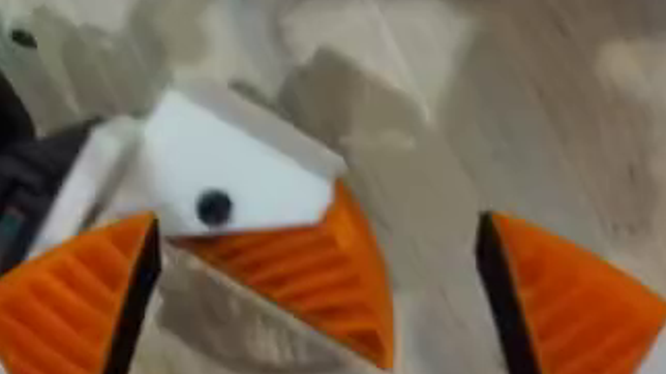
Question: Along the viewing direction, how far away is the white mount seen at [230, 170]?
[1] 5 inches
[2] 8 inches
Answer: 2

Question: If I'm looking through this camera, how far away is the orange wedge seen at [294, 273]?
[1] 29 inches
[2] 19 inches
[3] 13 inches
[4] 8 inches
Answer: 4

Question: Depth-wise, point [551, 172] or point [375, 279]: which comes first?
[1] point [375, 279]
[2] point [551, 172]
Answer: 1

